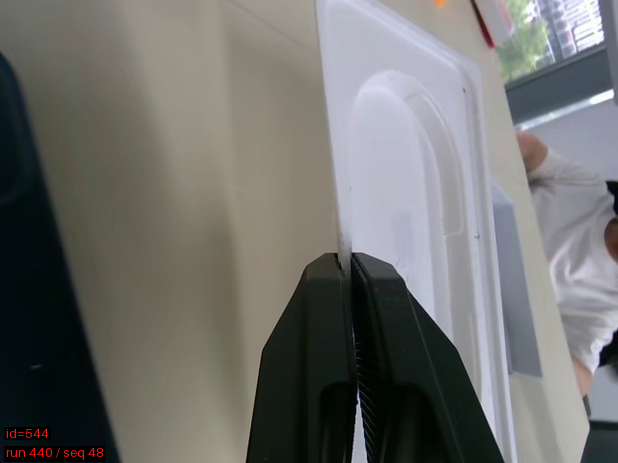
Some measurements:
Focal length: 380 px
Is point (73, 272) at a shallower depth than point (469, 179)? Yes.
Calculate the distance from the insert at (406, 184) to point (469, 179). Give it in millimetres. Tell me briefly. It's about 37 mm.
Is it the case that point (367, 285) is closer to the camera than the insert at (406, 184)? Yes.
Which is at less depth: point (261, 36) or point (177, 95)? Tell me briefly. Point (177, 95) sits closer.
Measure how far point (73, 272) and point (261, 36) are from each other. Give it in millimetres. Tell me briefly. Straight line: 136 mm.
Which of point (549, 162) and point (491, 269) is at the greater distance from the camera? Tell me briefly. That's point (549, 162).
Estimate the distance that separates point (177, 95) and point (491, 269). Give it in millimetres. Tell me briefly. 150 mm or so.
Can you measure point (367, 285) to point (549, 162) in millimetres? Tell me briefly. It's about 1060 mm.
